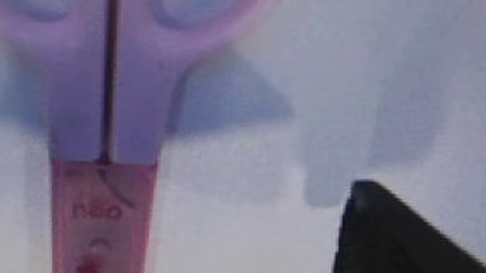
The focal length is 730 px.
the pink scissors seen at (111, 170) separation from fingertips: 0.9 centimetres
